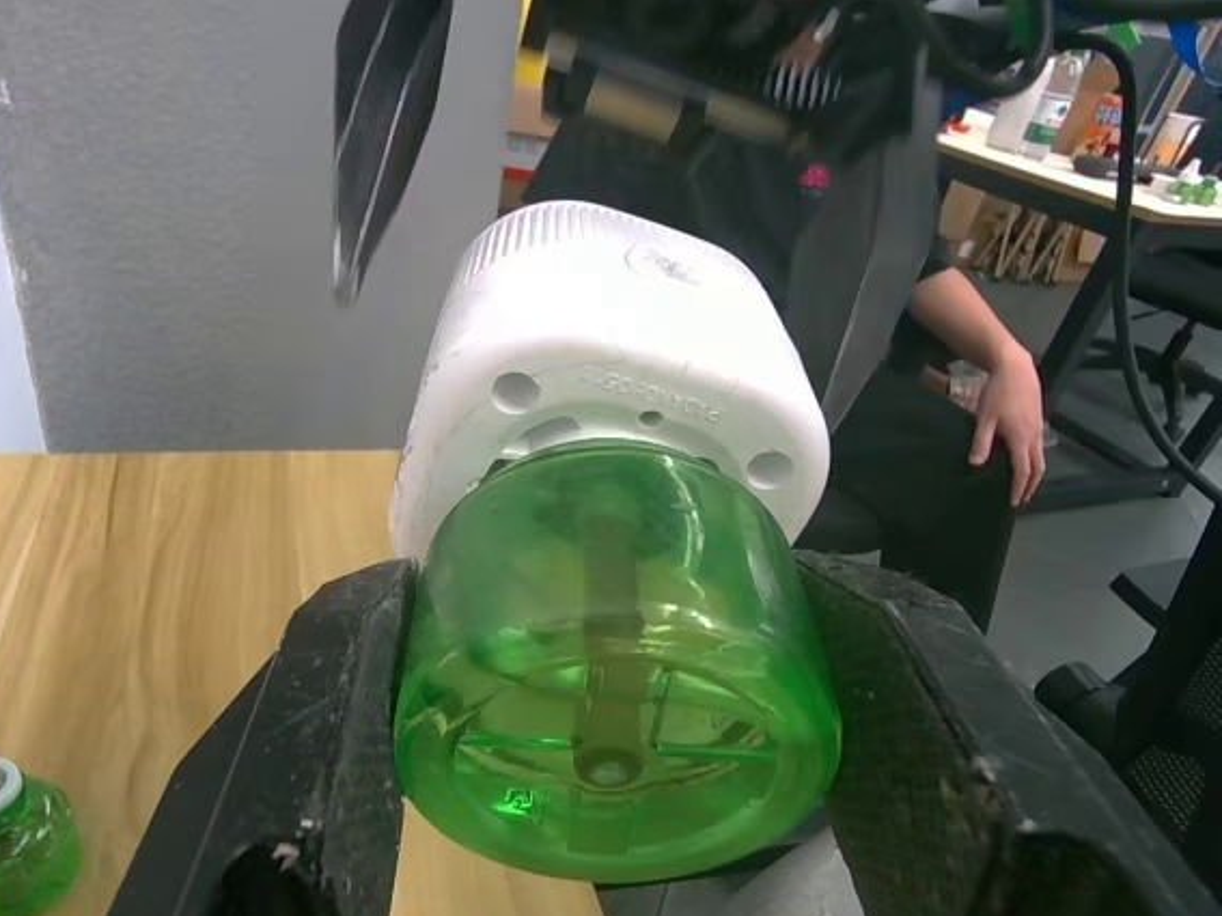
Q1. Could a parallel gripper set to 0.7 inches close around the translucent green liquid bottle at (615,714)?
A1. no

